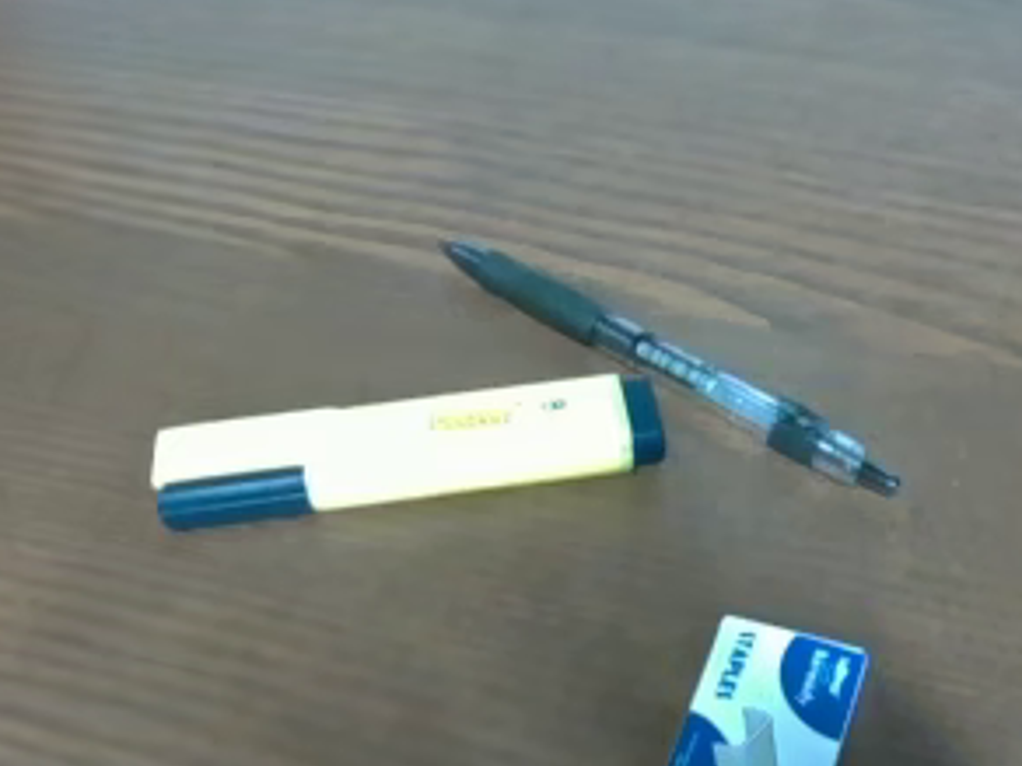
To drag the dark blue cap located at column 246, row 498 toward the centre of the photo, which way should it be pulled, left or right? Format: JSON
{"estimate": "right"}
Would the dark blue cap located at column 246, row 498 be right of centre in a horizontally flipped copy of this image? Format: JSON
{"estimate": "yes"}
